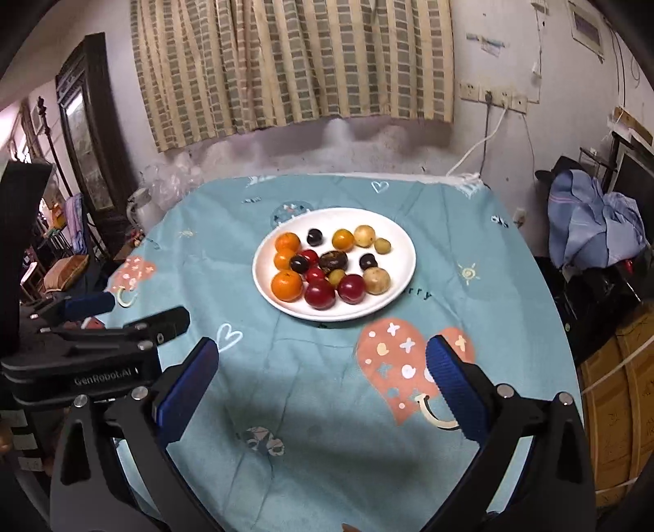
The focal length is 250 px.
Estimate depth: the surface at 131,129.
102.9 cm
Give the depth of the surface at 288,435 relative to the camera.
22.8 cm
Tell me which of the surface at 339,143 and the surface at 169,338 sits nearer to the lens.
The surface at 169,338
